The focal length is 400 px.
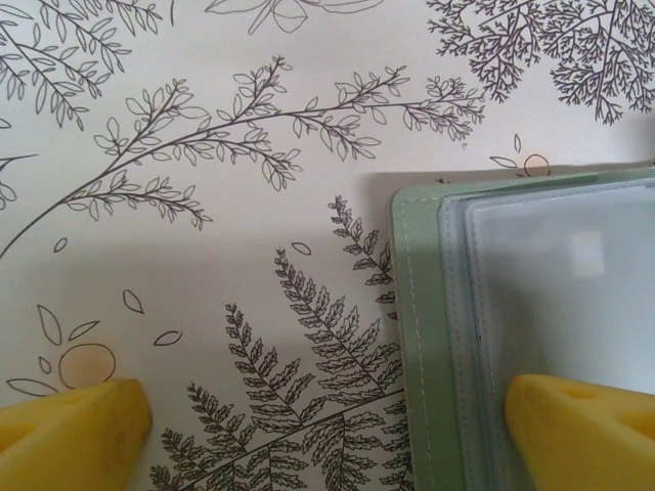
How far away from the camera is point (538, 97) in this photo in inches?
4.36

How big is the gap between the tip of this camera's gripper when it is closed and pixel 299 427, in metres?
0.014

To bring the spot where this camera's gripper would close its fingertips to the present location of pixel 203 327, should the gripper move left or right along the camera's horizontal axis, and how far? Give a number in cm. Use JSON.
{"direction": "left", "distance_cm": 3.3}

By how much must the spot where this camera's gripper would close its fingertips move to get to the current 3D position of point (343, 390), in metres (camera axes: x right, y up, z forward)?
(0.001, -0.002, 0.005)

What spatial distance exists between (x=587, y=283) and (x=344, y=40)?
0.089m

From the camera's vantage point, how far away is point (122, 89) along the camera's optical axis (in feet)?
0.329

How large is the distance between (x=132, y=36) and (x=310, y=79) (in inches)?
1.85

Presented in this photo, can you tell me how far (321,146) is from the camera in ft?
0.340

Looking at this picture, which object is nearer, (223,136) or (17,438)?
(17,438)

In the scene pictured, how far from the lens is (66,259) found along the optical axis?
3.76 inches

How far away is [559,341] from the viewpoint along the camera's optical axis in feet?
0.320

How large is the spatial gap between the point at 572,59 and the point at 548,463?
0.106 metres

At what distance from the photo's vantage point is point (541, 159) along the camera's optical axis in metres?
0.109

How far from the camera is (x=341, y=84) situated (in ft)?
0.346

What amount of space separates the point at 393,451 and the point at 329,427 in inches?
0.69

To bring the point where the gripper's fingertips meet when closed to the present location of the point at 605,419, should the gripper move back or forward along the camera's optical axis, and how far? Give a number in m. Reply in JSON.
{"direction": "back", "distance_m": 0.027}

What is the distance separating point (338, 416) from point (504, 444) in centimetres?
3.9

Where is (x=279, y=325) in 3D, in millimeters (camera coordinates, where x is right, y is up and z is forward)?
(-13, -20, 99)

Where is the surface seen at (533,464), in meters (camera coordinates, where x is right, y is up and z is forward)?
(0.044, -0.047, 0.085)

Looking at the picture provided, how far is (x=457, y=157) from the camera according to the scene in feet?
0.351

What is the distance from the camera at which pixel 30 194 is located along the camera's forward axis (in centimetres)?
9.6

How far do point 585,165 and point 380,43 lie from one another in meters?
0.066

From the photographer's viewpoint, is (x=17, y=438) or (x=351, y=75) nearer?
(x=17, y=438)

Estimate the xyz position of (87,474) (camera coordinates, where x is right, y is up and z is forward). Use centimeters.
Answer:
(-4.3, -4.1, 7.0)
